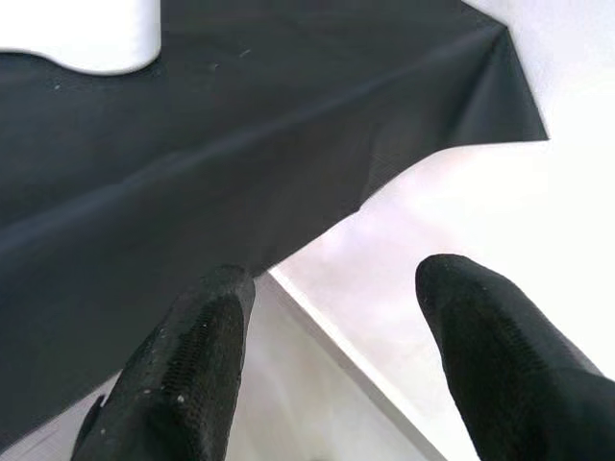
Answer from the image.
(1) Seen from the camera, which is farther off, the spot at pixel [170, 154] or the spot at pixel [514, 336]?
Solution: That would be the spot at pixel [170, 154].
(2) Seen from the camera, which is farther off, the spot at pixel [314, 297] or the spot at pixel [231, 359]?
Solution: That would be the spot at pixel [314, 297].
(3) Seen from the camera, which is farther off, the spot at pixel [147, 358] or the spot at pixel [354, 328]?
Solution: That would be the spot at pixel [354, 328].
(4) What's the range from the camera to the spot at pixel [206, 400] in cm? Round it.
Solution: 6 cm.
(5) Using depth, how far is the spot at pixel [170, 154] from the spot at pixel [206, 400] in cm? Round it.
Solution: Somewhere around 17 cm.
